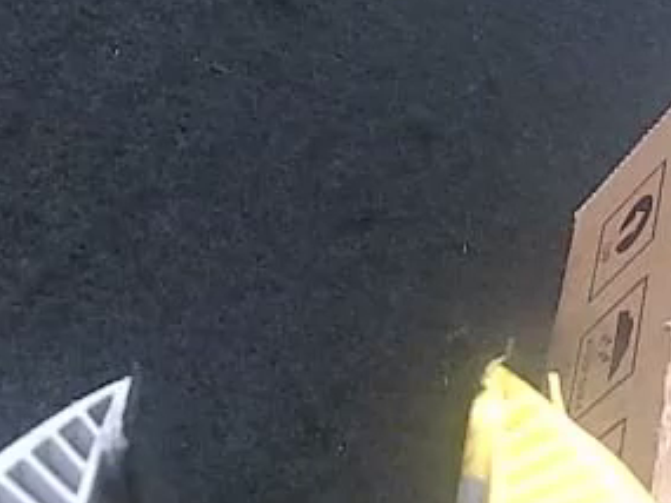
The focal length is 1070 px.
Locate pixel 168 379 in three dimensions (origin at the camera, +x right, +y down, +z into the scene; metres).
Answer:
(-0.030, 0.023, 0.192)

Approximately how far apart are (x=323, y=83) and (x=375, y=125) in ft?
0.05

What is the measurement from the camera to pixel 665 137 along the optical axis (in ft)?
0.74

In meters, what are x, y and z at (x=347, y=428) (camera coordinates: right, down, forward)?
(0.002, 0.033, 0.200)

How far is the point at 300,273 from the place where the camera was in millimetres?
216

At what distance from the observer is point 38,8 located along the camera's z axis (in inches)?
9.09

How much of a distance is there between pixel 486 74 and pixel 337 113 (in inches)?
1.86

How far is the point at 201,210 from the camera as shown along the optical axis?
21.6 cm

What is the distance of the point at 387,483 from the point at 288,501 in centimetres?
2.0

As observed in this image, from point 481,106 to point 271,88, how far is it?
5.4 centimetres

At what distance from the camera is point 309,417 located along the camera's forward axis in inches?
7.80

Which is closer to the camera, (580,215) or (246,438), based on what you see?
(246,438)

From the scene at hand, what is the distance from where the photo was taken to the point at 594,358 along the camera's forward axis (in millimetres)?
205

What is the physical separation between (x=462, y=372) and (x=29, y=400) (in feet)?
0.28

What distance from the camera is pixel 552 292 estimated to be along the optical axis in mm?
239

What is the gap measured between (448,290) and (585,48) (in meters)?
0.10

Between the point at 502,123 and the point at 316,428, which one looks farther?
the point at 502,123

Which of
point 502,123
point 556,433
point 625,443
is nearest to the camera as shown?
point 556,433

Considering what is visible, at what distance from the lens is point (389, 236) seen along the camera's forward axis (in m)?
0.23

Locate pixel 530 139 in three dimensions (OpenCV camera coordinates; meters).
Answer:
(0.047, -0.027, 0.263)

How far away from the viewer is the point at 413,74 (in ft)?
0.86

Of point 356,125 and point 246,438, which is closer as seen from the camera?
point 246,438

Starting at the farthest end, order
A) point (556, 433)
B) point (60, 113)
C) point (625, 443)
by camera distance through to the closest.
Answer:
1. point (60, 113)
2. point (625, 443)
3. point (556, 433)
